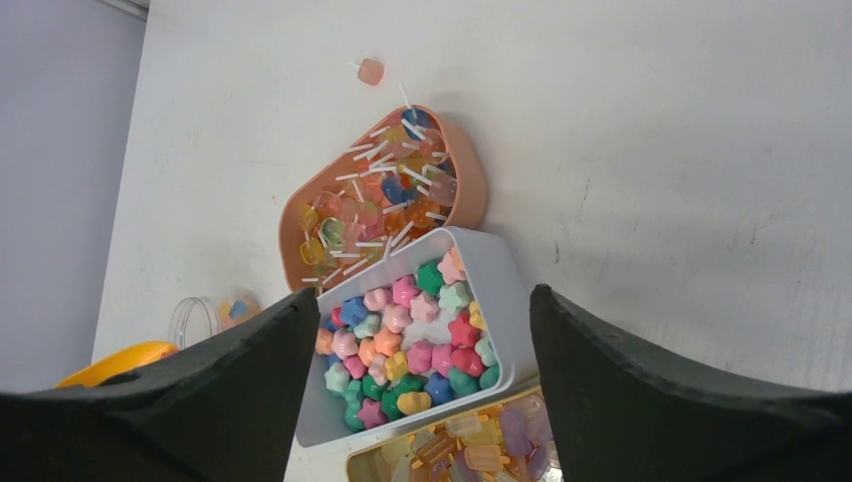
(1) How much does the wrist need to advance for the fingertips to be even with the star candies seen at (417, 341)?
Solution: approximately 6.8 centimeters
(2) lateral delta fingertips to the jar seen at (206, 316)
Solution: 22.3 centimeters to the left
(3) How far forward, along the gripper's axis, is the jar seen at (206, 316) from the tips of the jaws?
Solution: approximately 14.2 centimeters
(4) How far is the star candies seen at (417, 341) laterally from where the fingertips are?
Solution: 0.6 centimeters to the left
